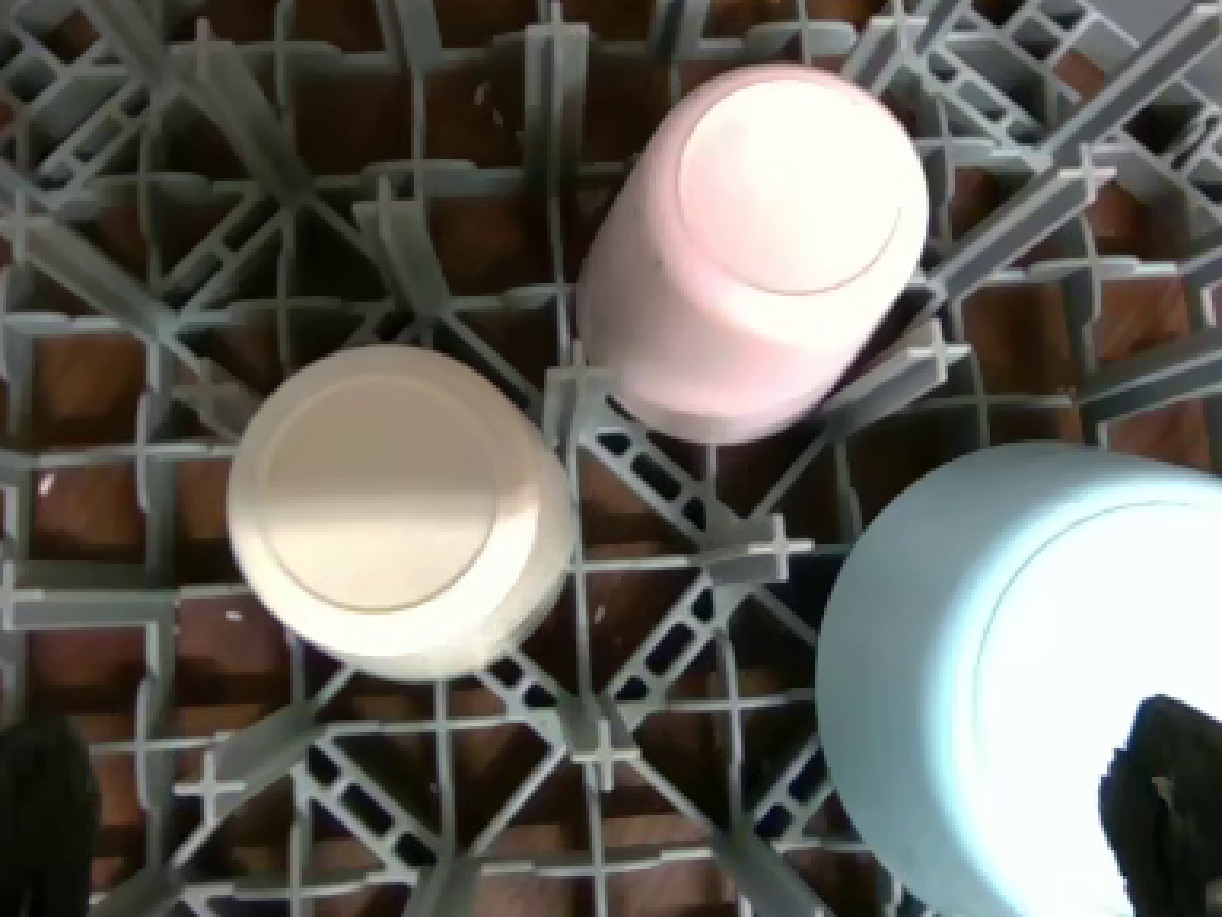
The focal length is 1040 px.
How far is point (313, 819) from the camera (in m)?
0.27
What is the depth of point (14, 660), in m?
0.27
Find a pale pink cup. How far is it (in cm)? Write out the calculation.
Position in the image: (762, 237)
Endpoints: (627, 181), (873, 327)
Size in pixels = sqrt((873 - 627)^2 + (327 - 181)^2) = 286 px
True size: about 5.7 cm
Depth = focal length * true size / size in pixels = 1040 * 5.7 / 286 = 20.7 cm
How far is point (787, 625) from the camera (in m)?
0.28
